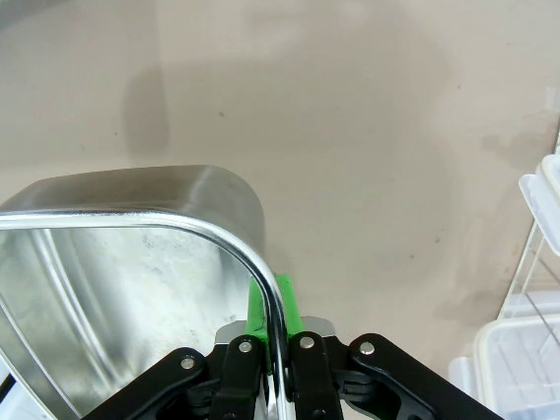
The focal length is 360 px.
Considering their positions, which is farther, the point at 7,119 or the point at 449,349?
the point at 449,349

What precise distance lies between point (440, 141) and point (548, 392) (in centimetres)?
23.8

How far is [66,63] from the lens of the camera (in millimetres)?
225

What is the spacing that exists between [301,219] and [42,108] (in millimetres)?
230

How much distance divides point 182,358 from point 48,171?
0.831 ft

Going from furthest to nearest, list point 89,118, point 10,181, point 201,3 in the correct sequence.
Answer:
1. point 10,181
2. point 89,118
3. point 201,3

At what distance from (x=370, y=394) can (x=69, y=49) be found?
0.286 meters

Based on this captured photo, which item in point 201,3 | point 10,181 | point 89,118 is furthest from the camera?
point 10,181

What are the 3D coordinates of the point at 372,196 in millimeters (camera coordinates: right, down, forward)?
(65, -10, 249)

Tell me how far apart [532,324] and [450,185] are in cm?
16.6

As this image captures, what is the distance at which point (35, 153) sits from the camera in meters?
0.260

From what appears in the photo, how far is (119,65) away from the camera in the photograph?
224mm

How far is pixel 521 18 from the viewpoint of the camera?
0.597 feet

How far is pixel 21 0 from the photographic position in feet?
0.668

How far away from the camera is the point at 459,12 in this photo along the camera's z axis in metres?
0.189

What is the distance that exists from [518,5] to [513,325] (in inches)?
10.26

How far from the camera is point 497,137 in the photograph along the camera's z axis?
0.722ft

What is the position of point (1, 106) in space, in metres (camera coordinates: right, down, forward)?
(-0.252, -0.095, 0.245)

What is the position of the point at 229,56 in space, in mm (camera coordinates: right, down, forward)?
(-33, -99, 217)

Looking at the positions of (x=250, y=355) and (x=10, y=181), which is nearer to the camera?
(x=250, y=355)

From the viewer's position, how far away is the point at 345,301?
29.0 centimetres

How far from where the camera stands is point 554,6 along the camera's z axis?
0.173m

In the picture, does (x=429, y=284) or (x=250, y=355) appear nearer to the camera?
(x=250, y=355)
